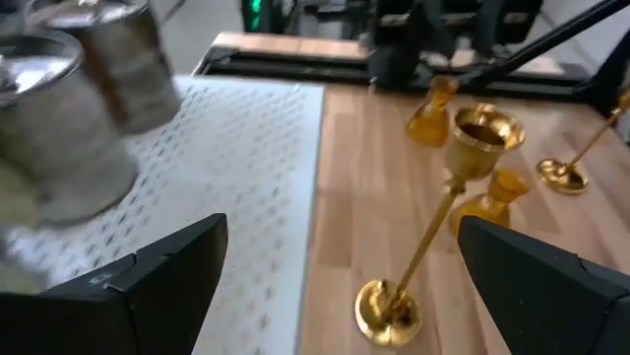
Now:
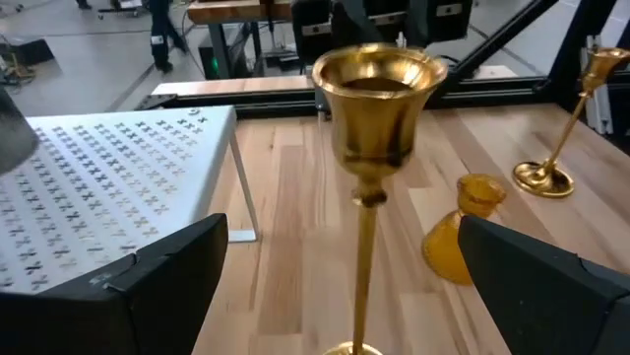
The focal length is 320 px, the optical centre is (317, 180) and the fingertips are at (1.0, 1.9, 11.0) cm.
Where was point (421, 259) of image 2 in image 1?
[448, 227]
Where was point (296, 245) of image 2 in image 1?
[348, 201]
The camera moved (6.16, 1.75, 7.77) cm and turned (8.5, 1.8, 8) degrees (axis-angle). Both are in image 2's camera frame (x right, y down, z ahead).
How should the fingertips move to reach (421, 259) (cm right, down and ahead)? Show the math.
Match in image 1: (448, 227)
Lens distortion: small
With the camera's turn undone = (448, 227) rotated by (-8.5, -1.8, -8) degrees = (449, 257)
Shift in x = 449 - 421 = 28 px
Pixels from centre = 449 - 317 = 132 px
Depth = (focal length × move right - pixels from centre × move ahead) / shift = (320 × 6.16 - 132 × 7.77) / 28 = (1971.2 - 1025.64) / 28 = 945.56 / 28 = 33.8 cm
Right of the camera = (x - centre x) × depth / focal length = (421 - 317) × 33.8 / 320 = 11.0 cm
Down from the camera = (y - centre y) × depth / focal length = (259 - 180) × 33.8 / 320 = 8.3 cm
Offset = (right, down, depth) - fingertips = (11.0, 8.3, 33.8) - (1.0, 1.9, 11.0) = (10.0, 6.4, 22.8) cm
Between the fingers? no
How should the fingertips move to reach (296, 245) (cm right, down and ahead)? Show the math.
Match in image 1: (348, 201)
Lens distortion: small
With the camera's turn undone = (348, 201) rotated by (-8.5, -1.8, -8) degrees = (344, 245)
Shift in x = 344 - 296 = 48 px
Pixels from centre = 344 - 317 = 27 px
Depth = (focal length × move right - pixels from centre × move ahead) / shift = (320 × 6.16 - 27 × 7.77) / 48 = (1971.2 - 209.79) / 48 = 1761.41 / 48 = 36.7 cm
Right of the camera = (x - centre x) × depth / focal length = (296 - 317) × 36.7 / 320 = -2.4 cm
Down from the camera = (y - centre y) × depth / focal length = (245 - 180) × 36.7 / 320 = 7.5 cm
Offset = (right, down, depth) - fingertips = (-2.4, 7.5, 36.7) - (1.0, 1.9, 11.0) = (-3.4, 5.6, 25.7) cm
Between the fingers? no
